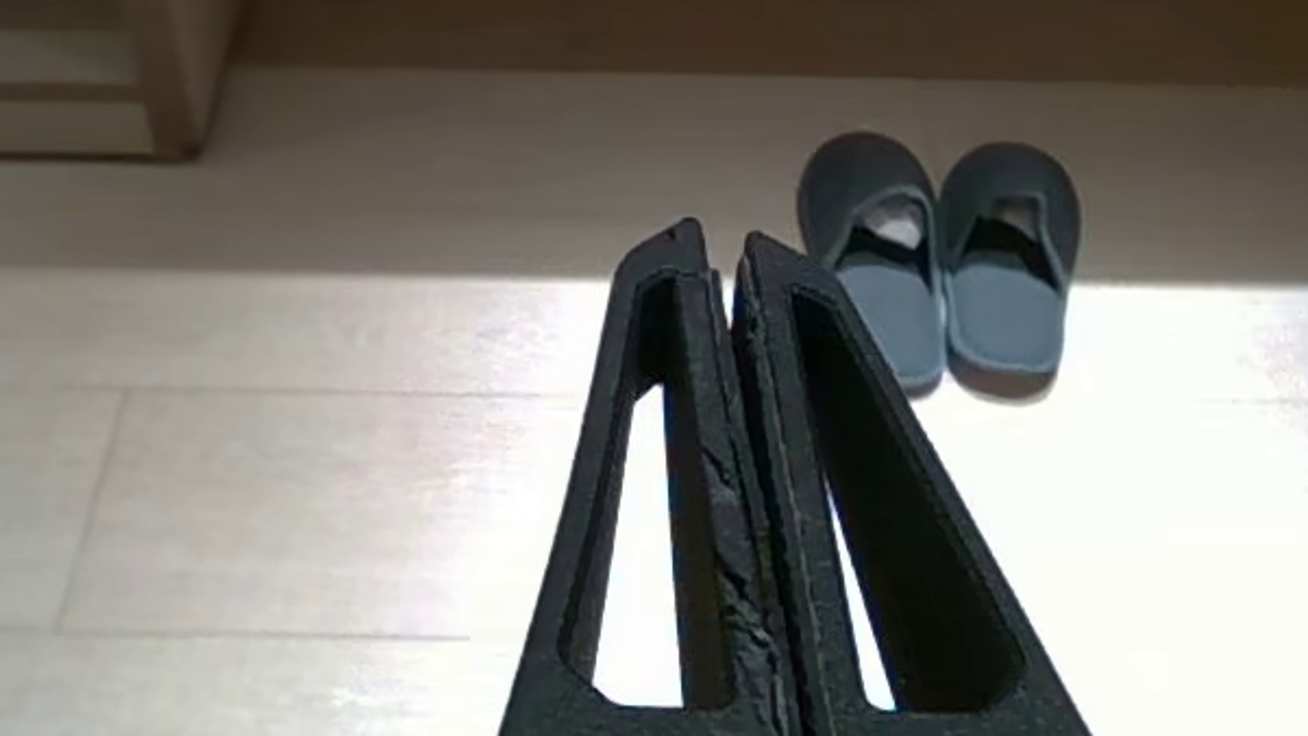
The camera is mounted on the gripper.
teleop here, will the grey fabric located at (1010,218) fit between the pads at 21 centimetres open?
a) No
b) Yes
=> b) Yes
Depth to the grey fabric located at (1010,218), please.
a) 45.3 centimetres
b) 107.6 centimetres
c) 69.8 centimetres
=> b) 107.6 centimetres
